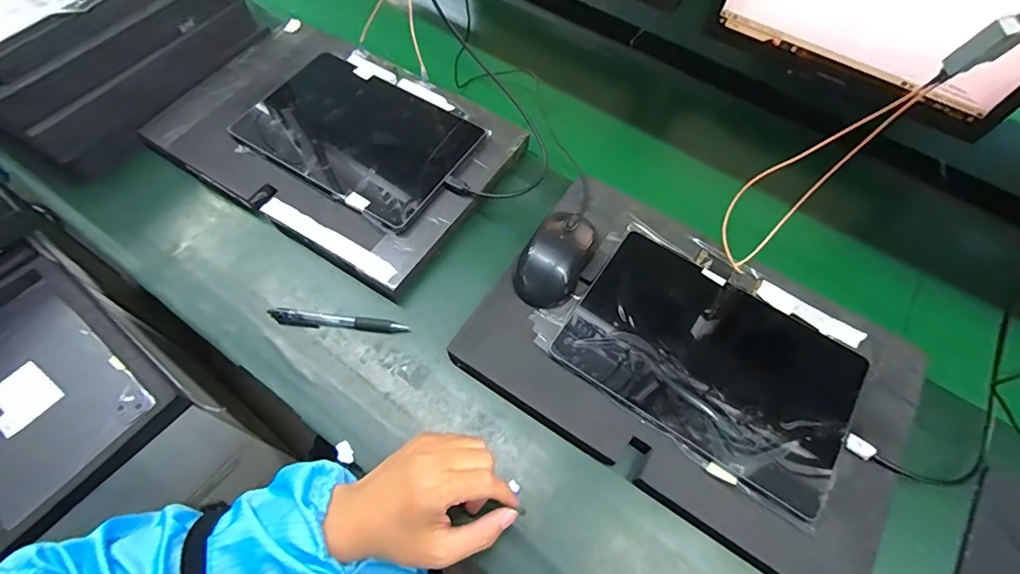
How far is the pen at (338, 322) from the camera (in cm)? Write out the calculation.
Edges: (267, 313), (410, 329)
Real size across the line of sight ≈ 14.6 cm
Apparent size = √((410 − 267)² + (329 − 313)²) = 144 px
Focal length ≈ 480 px
Depth = focal length × real size ÷ apparent size = 480 × 14.6 ÷ 144 = 48.7 cm
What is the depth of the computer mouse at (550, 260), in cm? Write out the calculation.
Edges: (577, 213), (529, 306)
Real size across the line of sight ≈ 10.6 cm
Apparent size = √((577 − 529)² + (306 − 213)²) = 105 px
Depth = focal length × real size ÷ apparent size = 480 × 10.6 ÷ 105 = 48.5 cm
